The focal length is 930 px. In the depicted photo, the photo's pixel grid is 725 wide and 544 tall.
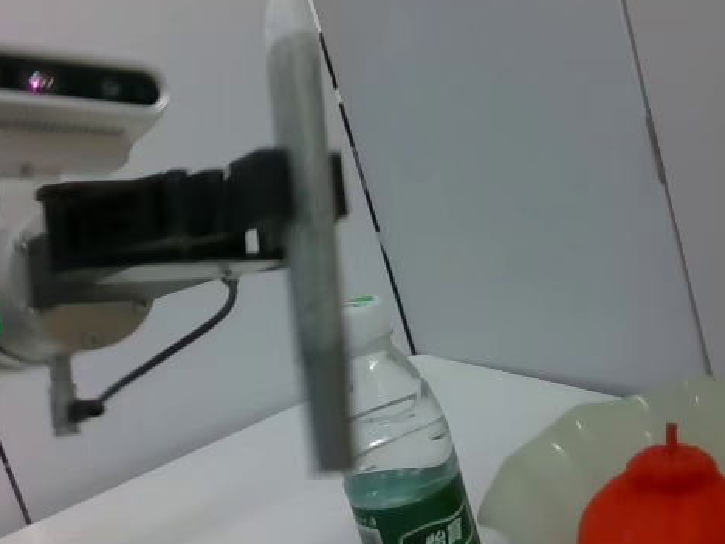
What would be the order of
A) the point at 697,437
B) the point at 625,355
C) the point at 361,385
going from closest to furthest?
the point at 361,385 < the point at 697,437 < the point at 625,355

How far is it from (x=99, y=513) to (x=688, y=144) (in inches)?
22.31

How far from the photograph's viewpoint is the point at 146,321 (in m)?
0.898

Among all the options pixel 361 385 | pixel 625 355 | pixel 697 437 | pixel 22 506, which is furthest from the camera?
pixel 22 506

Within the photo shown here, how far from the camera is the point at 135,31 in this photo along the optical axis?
0.876 meters

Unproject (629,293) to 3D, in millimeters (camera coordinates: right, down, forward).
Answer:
(196, 16, 683)

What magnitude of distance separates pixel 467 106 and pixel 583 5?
0.169 metres

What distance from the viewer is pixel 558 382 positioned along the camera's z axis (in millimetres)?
799

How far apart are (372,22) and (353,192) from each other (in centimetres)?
19.0

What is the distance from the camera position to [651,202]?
633 millimetres

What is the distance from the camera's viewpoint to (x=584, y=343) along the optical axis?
751 mm

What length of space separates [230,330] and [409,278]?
0.623 ft

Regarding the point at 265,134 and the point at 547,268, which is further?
the point at 265,134

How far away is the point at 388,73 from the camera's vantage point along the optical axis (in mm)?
869

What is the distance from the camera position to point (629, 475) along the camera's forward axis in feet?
1.483

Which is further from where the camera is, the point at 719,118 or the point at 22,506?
the point at 22,506

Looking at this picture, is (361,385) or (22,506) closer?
(361,385)

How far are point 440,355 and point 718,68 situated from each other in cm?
48.6

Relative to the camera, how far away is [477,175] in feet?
2.619

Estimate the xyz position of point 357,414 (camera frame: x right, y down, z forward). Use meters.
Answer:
(-0.003, 0.070, 0.459)

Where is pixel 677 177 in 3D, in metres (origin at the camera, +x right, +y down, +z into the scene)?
(0.205, -0.061, 0.603)

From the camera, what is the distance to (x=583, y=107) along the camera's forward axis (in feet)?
2.161

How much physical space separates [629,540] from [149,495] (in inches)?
19.97
